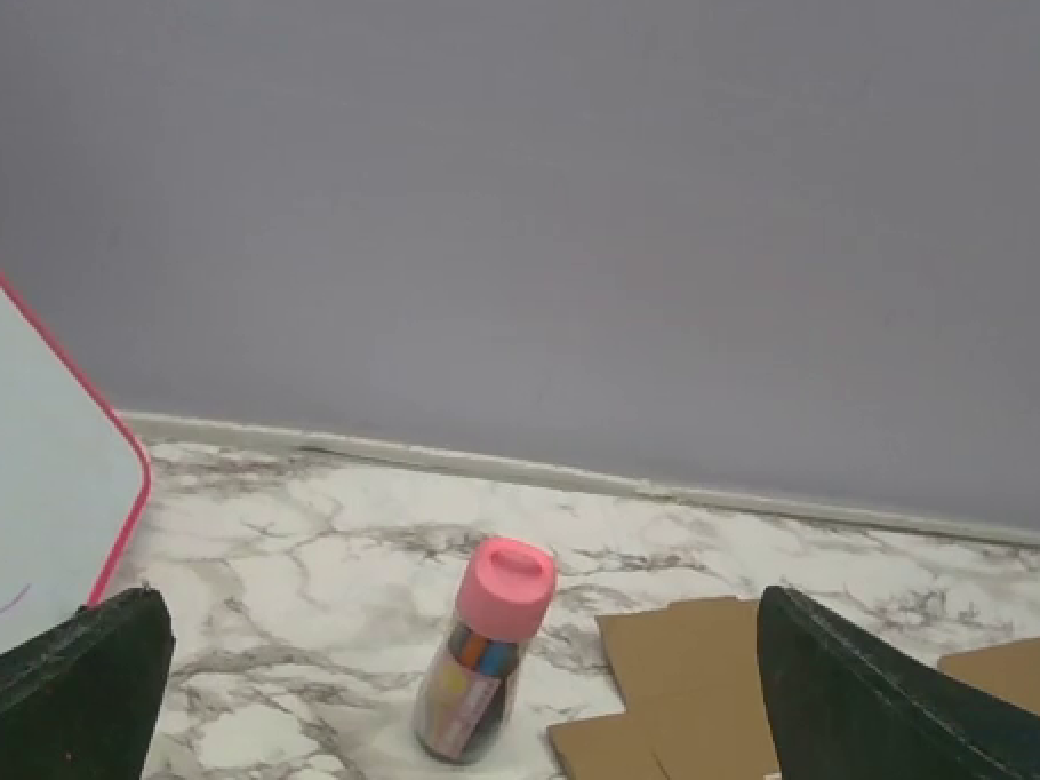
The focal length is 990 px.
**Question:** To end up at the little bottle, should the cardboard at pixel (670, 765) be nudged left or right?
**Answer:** left

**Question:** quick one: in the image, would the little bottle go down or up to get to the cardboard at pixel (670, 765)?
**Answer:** down

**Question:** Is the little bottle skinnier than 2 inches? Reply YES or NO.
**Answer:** YES

